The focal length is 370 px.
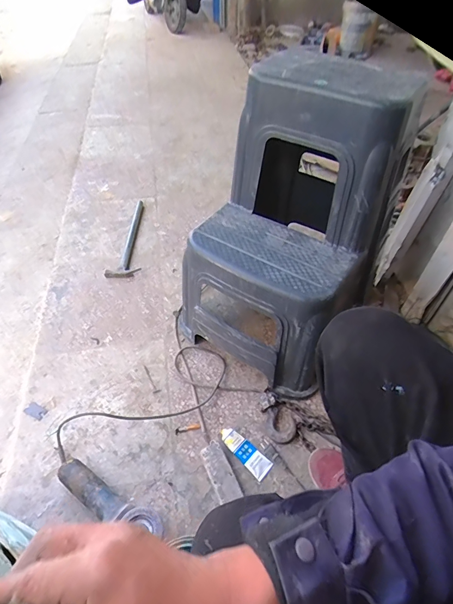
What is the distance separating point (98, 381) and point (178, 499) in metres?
0.386

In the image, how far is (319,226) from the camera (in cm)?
128.0

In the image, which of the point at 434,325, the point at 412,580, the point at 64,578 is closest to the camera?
the point at 64,578

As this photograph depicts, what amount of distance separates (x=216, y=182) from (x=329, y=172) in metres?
0.558

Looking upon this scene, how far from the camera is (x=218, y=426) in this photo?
3.043 ft

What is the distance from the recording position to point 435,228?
1052mm

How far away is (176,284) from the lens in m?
1.268

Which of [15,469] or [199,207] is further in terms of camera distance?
[199,207]

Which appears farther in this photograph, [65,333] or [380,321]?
[65,333]

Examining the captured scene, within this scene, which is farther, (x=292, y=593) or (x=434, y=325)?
(x=434, y=325)

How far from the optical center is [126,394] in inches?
38.88

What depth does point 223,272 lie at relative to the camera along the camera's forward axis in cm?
87.0

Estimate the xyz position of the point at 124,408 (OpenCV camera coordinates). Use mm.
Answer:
(-268, 281, 961)

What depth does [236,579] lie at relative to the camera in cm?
25.2

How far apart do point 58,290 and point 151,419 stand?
606 mm

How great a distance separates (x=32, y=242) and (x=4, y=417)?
2.494 ft

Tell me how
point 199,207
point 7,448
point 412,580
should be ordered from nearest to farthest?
point 412,580 → point 7,448 → point 199,207

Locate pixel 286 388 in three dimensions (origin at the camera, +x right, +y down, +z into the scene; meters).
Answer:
(0.160, 0.230, 0.971)

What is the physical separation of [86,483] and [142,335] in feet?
1.451

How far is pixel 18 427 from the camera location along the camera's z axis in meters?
0.925

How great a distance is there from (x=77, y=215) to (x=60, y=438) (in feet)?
3.286

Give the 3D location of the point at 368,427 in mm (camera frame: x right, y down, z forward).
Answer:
(190, 169, 490)

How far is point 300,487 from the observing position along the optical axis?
32.99 inches
